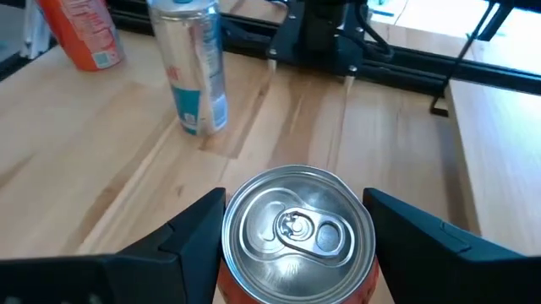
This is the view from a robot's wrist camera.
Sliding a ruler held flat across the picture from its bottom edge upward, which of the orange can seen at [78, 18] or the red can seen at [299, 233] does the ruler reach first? the red can
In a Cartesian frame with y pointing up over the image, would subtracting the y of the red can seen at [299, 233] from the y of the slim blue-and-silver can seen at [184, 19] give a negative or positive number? positive
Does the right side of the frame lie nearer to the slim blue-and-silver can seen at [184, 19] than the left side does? no
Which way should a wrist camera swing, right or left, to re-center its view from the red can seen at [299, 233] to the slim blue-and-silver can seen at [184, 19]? left
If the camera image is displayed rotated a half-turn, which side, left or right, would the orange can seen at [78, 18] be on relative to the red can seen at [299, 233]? right
